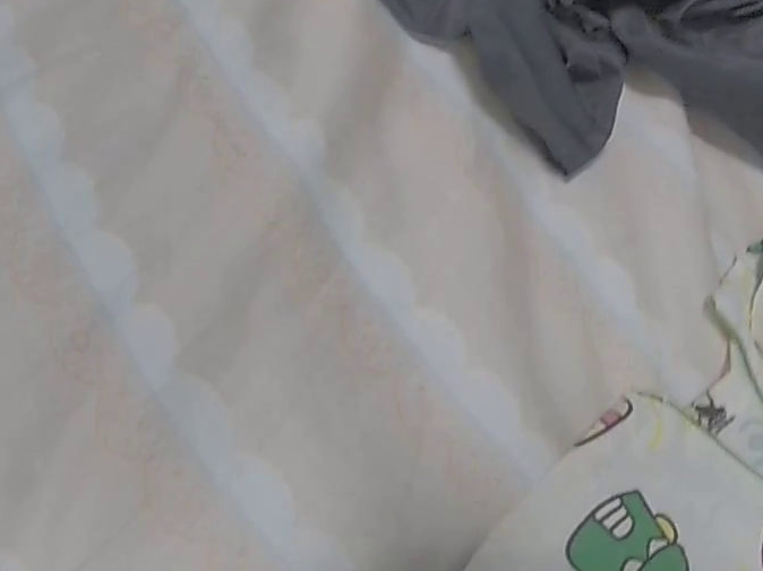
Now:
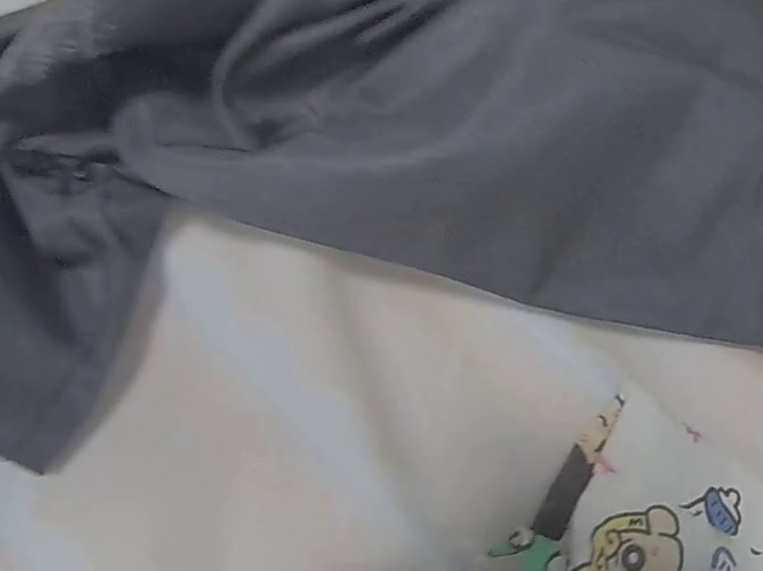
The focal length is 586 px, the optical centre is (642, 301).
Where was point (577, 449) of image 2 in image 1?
out of view
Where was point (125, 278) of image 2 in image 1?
[613, 92]
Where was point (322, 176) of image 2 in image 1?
[726, 73]
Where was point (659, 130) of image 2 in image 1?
out of view
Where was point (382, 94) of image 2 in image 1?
[748, 43]
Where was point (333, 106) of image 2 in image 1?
[725, 42]
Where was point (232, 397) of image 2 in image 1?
[656, 171]
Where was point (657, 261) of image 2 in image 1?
out of view
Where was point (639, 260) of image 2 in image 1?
out of view
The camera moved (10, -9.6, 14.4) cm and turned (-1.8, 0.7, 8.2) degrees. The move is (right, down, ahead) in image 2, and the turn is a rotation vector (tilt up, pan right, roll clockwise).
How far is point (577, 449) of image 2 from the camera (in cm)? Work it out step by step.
Match in image 1: out of view, so can't triangulate
Depth: about 17.6 cm
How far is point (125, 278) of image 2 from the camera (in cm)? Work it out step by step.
Match in image 1: (613, 92)
Lens distortion: too large to triangulate
Depth: about 12.0 cm
